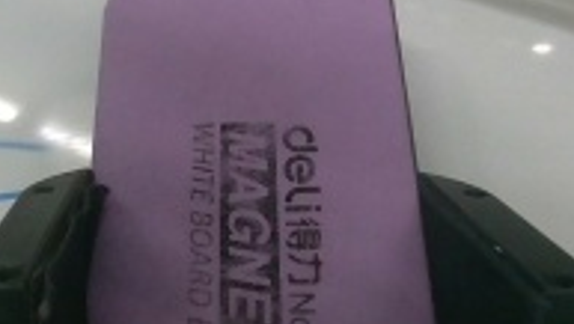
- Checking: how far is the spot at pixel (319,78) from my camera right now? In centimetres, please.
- about 9.7 centimetres
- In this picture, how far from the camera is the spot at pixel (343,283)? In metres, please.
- about 0.086 metres
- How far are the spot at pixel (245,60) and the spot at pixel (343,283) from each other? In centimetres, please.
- about 3.6 centimetres
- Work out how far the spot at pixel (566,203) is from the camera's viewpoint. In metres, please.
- about 0.137 metres
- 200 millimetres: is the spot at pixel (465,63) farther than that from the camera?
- no
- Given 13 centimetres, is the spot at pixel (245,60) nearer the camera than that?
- yes
